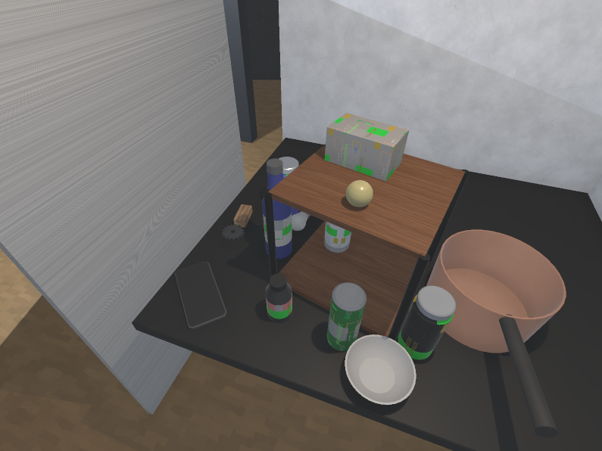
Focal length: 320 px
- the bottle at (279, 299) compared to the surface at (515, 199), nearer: the bottle at (279, 299)
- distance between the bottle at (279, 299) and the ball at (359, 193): 9.2 inches
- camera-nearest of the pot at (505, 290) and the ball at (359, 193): the ball
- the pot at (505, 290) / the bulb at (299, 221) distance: 18.1 inches
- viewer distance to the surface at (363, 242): 29.8 inches
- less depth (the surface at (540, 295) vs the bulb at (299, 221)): the surface at (540, 295)
